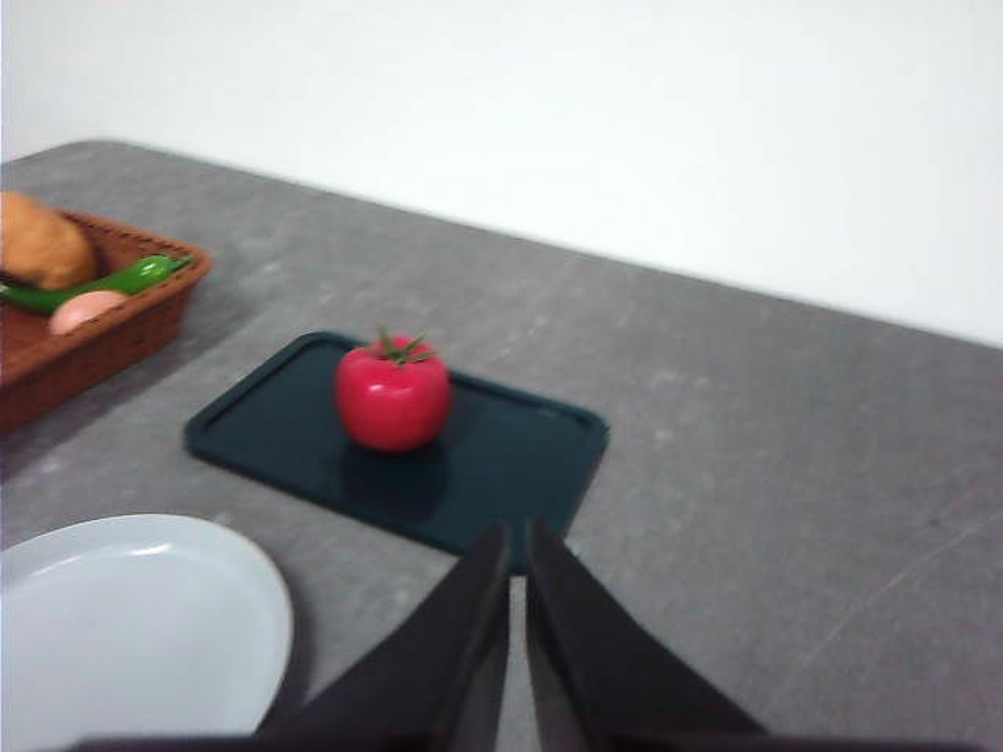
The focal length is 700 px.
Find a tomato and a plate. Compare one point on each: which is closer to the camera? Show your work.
Tomato: at (394, 394), depth: about 44.6 cm
Plate: at (127, 629), depth: about 36.0 cm
Compare the depths: 36.0 < 44.6
Closer: plate
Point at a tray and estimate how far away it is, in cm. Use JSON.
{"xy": [502, 455], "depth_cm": 49.4}
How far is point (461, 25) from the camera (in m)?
0.718
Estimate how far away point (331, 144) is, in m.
0.840
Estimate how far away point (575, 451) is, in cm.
50.4
